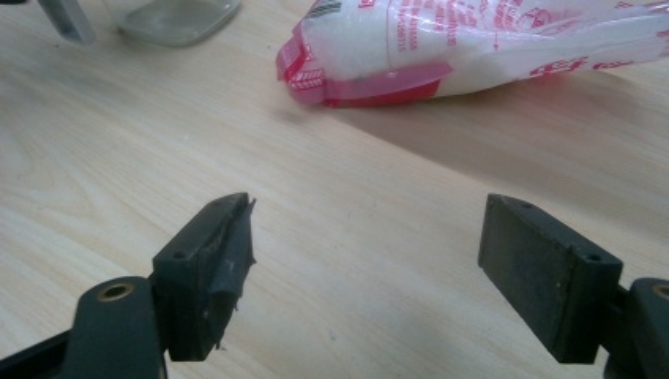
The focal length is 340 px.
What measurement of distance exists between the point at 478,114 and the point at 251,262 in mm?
145

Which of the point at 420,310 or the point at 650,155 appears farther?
the point at 650,155

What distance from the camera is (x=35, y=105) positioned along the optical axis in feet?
0.64

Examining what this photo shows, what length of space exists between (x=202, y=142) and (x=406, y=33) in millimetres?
112

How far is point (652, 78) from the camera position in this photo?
0.647 feet

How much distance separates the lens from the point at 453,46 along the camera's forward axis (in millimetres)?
137

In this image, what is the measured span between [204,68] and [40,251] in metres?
0.13

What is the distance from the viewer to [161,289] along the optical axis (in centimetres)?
6.5

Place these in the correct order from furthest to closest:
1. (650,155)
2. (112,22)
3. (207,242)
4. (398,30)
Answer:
(112,22) > (650,155) > (398,30) > (207,242)

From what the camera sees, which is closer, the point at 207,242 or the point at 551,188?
the point at 207,242

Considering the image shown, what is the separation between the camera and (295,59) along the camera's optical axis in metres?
0.17

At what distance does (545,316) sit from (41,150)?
0.745 ft

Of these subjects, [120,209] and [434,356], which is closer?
[434,356]

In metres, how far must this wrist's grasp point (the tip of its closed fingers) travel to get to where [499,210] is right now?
0.04

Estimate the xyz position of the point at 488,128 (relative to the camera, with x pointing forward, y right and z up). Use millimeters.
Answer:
(179, 80, 32)

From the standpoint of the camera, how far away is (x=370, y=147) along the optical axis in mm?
173

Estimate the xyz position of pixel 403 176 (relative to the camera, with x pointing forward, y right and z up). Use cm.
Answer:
(16.4, 3.3, 0.6)

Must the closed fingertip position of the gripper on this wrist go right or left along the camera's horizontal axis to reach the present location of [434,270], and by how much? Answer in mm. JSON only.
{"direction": "right", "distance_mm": 32}

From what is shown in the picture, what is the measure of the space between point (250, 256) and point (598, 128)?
187 millimetres

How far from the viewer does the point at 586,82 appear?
196mm

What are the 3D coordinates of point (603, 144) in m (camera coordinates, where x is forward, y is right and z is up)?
(0.172, 0.136, 0.023)

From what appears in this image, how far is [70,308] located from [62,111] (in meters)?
0.12

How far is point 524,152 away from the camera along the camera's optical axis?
6.70 inches

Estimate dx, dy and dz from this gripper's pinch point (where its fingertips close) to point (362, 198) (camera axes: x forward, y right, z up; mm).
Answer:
(45, 4, 3)

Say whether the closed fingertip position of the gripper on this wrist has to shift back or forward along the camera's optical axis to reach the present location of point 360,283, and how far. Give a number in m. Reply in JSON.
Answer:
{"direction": "forward", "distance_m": 0.024}

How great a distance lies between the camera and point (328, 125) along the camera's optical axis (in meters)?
0.18

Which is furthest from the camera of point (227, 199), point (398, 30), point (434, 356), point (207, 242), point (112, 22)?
point (112, 22)
